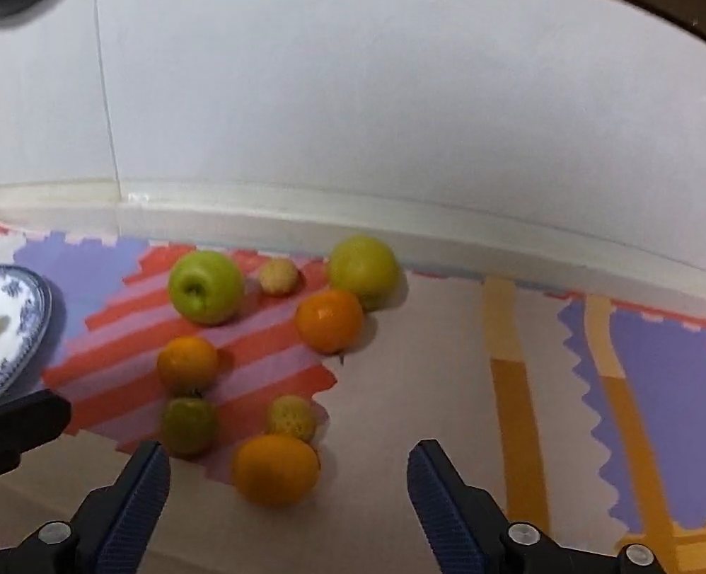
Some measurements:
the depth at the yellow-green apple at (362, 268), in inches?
approximately 11.0in
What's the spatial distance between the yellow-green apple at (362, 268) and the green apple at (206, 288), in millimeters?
approximately 98mm
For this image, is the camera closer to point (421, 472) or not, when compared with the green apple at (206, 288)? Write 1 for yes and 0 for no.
1
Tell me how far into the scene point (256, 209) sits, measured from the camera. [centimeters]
approximately 32.8cm
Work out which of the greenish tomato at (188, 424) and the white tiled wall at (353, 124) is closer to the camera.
the greenish tomato
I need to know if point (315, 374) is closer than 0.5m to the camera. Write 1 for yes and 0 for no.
1
